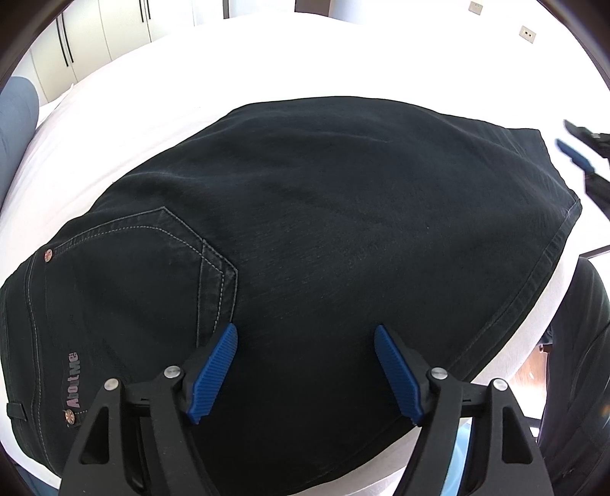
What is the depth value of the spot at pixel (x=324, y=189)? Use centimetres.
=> 15.7
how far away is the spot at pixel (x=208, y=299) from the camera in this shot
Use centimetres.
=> 13.2
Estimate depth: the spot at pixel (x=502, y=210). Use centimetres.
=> 15.5
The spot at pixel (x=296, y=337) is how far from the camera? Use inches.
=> 5.0
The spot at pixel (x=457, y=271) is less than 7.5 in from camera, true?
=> yes
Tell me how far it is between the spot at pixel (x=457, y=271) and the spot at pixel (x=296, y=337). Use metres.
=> 0.118
